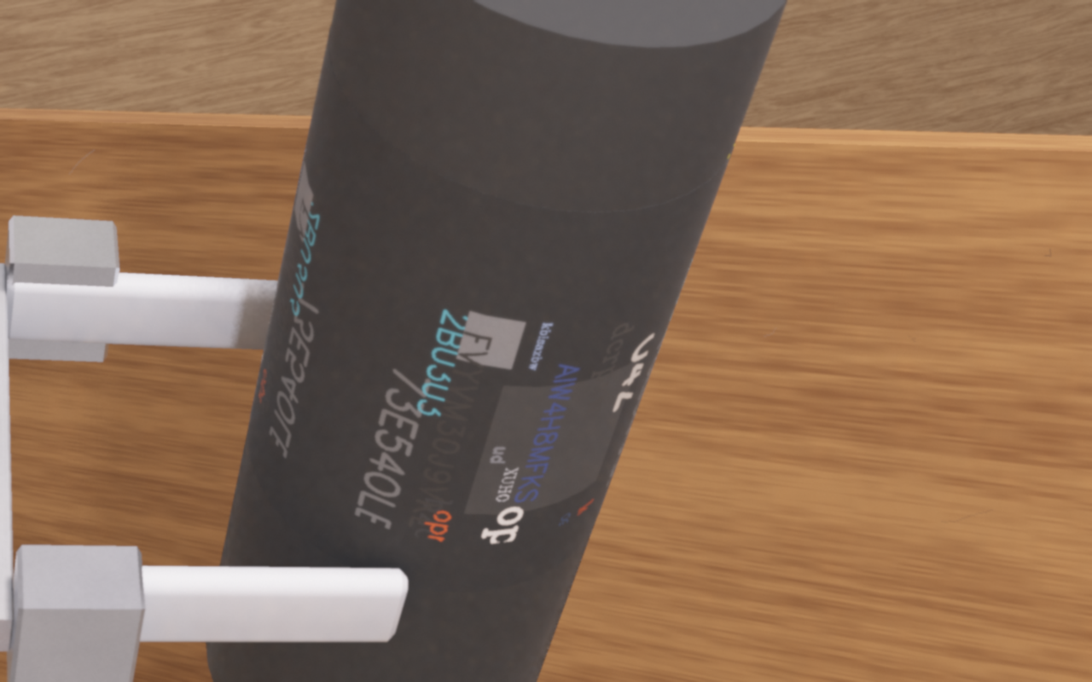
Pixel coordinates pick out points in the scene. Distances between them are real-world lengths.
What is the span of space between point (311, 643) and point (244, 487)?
4.1 cm

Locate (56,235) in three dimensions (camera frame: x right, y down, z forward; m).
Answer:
(-0.120, -0.026, 0.540)

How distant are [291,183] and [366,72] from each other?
444mm

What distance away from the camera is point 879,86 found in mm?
2974

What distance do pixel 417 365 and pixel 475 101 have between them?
0.068m

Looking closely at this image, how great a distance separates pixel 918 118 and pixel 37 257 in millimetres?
2574

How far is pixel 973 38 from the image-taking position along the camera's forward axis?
3023 mm

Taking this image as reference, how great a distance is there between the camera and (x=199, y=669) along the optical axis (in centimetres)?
99.6

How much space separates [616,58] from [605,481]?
5.37 inches

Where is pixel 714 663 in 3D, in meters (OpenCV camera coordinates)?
(0.063, 0.120, 0.819)

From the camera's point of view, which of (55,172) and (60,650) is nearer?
(60,650)

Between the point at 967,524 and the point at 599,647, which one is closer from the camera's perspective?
the point at 967,524

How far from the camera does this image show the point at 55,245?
1.762 ft

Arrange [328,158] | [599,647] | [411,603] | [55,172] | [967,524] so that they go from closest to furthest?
[328,158]
[411,603]
[967,524]
[599,647]
[55,172]

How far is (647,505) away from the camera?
81.4 cm

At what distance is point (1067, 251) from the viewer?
26.97 inches

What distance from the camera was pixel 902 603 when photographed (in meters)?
0.762

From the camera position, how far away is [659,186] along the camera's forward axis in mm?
435

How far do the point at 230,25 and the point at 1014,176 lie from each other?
1973mm

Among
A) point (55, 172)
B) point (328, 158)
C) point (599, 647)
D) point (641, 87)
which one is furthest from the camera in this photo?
point (55, 172)

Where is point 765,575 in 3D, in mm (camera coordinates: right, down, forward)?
(79, 85, 793)

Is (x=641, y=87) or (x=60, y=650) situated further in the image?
(x=60, y=650)

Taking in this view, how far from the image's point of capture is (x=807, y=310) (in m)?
0.748
